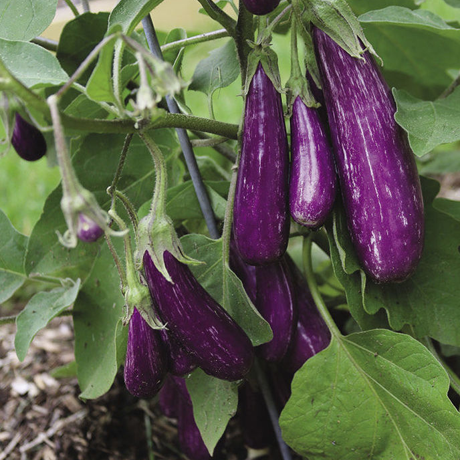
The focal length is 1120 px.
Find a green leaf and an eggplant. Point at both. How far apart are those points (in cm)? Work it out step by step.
Green leaf: at (380, 418), depth ~ 56.7 cm
Eggplant: at (372, 163), depth ~ 52.8 cm
Gap in the image plane ~ 12.7 cm
Depth gap = 56.7 - 52.8 = 3.9 cm
Distance = sqrt(gap in the image plane**2 + depth gap**2) = sqrt(12.7**2 + 3.9**2) = 13.3 cm
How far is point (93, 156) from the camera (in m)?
0.611
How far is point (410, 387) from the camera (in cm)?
55.8
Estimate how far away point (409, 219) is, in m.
0.532
